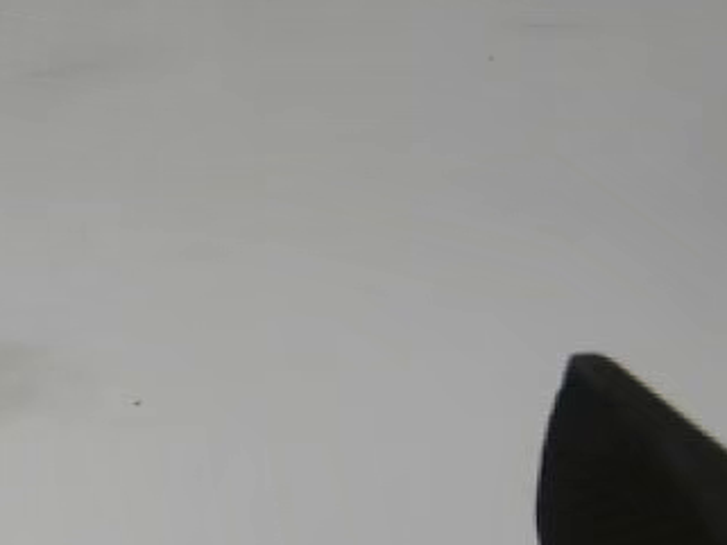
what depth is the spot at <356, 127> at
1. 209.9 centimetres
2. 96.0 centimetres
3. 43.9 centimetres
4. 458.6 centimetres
3.
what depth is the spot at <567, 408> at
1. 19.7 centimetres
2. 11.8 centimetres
2.
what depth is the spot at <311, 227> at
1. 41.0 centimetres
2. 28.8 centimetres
1.
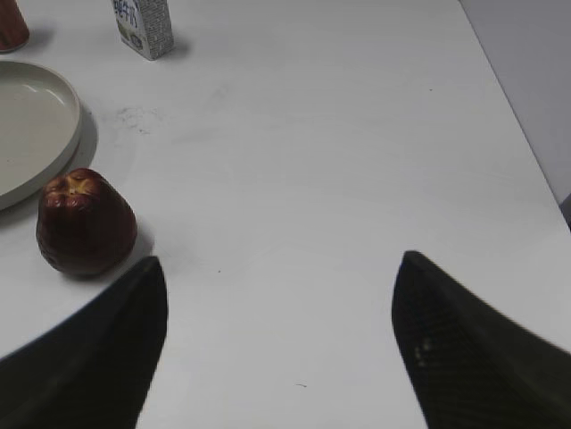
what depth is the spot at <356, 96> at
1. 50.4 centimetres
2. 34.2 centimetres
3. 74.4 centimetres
1.
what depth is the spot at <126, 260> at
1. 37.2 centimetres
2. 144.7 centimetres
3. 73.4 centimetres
1.
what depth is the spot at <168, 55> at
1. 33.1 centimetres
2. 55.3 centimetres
2.
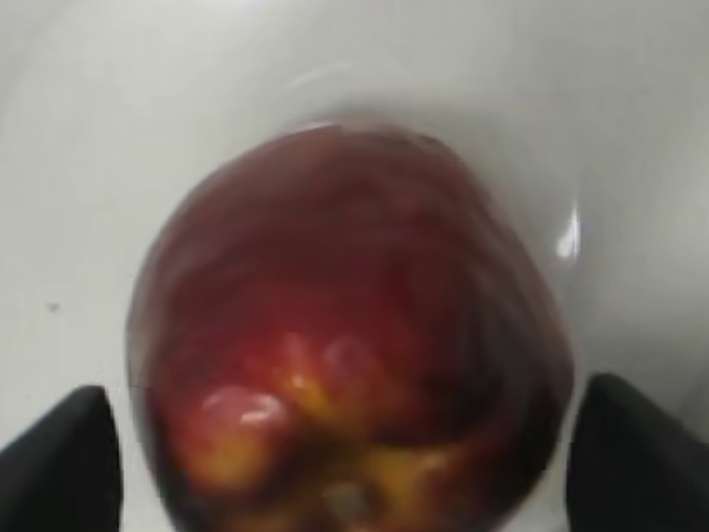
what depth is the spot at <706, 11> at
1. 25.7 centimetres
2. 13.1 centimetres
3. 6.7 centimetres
2.
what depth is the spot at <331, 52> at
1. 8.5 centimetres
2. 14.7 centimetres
2.
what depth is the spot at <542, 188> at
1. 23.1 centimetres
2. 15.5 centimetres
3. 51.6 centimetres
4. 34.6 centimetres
2.
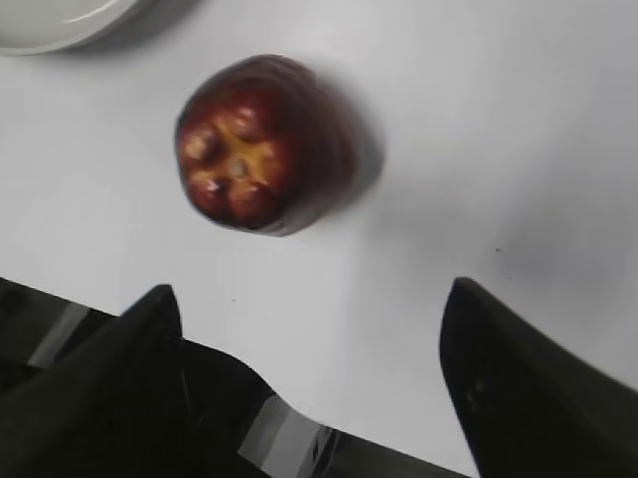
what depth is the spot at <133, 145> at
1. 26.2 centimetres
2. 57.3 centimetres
1.
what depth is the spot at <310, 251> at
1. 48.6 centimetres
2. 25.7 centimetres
2.
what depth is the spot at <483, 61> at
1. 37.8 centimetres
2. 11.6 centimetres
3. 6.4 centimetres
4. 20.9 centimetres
4.
